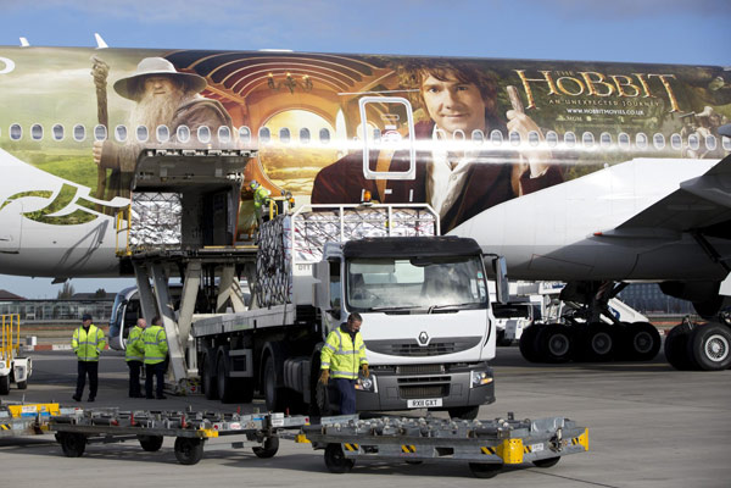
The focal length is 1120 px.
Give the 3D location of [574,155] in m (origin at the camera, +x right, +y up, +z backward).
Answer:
(4.80, 2.03, -25.80)

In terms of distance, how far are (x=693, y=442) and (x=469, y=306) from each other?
3762mm

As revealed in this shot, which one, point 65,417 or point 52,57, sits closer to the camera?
point 65,417

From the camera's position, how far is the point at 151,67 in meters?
23.8

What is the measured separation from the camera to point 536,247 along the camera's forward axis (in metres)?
25.5

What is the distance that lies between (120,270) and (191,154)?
355 cm

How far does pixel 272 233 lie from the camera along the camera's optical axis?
64.2ft

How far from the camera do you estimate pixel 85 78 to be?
23469 millimetres

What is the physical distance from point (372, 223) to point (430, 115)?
23.0 feet

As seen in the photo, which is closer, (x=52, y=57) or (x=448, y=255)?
(x=448, y=255)

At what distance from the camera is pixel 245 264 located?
23359mm

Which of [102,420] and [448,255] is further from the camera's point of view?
[448,255]

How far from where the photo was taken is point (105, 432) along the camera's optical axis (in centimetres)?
1287

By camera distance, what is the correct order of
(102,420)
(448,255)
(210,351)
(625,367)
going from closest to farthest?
(102,420) → (448,255) → (210,351) → (625,367)

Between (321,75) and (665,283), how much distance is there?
1122 cm

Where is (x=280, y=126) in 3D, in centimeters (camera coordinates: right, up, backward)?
(-182, 252, -2409)

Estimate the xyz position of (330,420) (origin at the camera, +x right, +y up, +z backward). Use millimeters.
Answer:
(-371, -1882, -12016)

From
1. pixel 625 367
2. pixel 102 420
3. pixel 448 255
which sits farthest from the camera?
pixel 625 367

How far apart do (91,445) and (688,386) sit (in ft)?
39.0

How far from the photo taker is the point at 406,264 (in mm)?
15734

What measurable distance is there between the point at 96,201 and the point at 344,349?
10695mm

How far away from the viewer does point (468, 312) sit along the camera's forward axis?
15.4 m

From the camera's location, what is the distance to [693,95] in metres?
27.2
